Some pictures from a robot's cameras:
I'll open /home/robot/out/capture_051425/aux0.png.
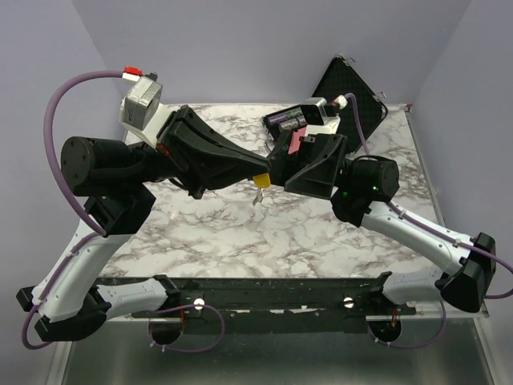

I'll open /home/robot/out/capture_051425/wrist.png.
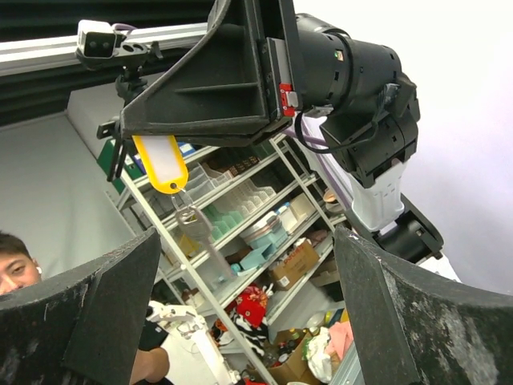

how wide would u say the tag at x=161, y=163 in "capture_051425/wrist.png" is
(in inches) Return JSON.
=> {"value_in": 0.9}
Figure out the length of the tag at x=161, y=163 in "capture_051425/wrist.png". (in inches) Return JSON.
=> {"value_in": 1.4}
